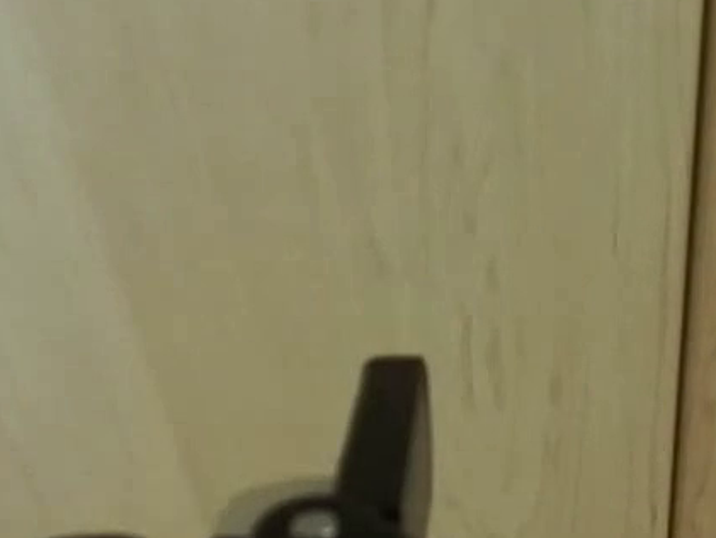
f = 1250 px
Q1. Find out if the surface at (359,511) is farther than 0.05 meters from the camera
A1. yes

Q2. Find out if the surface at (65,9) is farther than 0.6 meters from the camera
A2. no

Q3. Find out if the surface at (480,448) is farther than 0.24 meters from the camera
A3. yes

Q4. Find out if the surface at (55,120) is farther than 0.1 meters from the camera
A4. yes

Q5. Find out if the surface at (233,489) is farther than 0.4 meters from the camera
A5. no

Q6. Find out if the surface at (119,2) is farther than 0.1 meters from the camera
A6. yes

